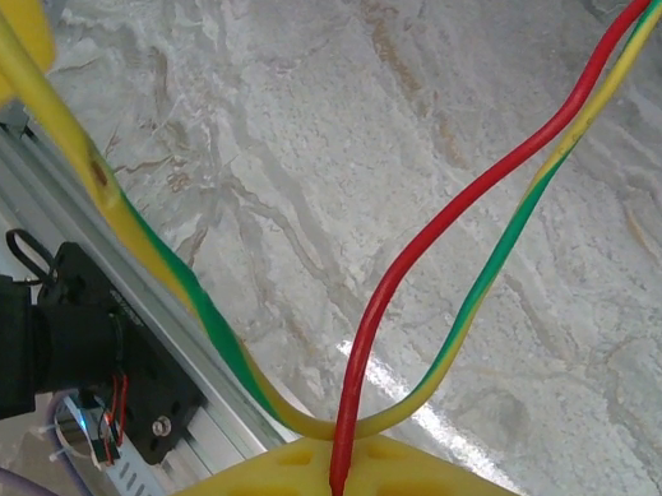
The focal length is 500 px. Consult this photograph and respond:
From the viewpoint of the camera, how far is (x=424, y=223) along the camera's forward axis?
10.52 inches

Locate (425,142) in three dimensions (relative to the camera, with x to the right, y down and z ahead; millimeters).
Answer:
(51, -57, 271)

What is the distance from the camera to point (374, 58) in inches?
11.53

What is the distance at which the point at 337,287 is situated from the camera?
0.291 metres

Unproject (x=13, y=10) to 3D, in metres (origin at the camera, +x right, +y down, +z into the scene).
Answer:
(-0.051, -0.038, 0.080)

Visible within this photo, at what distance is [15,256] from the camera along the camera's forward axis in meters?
0.467

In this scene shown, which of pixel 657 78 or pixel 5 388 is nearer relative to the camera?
pixel 657 78

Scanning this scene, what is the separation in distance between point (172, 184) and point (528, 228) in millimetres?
253

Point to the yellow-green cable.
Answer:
(509,237)

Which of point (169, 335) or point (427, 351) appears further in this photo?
point (169, 335)

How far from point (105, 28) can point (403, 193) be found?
12.73 inches

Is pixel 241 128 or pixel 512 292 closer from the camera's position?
pixel 512 292

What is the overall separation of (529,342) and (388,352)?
0.243ft

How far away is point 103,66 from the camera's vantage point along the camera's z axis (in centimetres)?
42.8

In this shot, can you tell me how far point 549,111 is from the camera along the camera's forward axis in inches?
9.46

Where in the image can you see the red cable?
[458,204]

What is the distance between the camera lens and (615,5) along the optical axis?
0.754ft

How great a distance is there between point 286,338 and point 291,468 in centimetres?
23.4

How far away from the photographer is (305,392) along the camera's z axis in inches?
11.66
